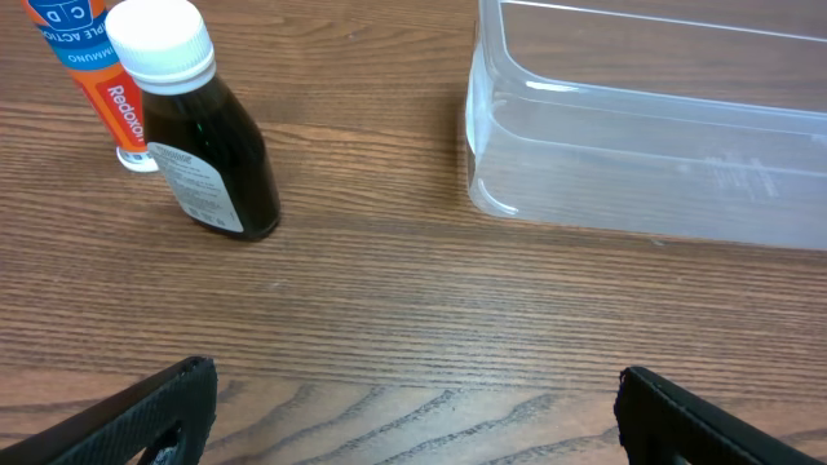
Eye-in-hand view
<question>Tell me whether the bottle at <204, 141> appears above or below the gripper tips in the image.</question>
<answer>Above.</answer>
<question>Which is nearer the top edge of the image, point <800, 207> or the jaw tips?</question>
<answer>Point <800, 207>.</answer>
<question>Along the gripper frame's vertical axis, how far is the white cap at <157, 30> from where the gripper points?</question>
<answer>Up by 0.072m.</answer>
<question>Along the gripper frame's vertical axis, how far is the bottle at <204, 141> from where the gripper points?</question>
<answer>Up by 0.033m.</answer>
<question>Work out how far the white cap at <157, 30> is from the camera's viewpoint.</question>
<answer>0.136m.</answer>
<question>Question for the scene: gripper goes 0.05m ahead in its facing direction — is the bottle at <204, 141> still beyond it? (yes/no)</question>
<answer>Yes.</answer>
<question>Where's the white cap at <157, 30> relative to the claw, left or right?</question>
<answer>Left.</answer>
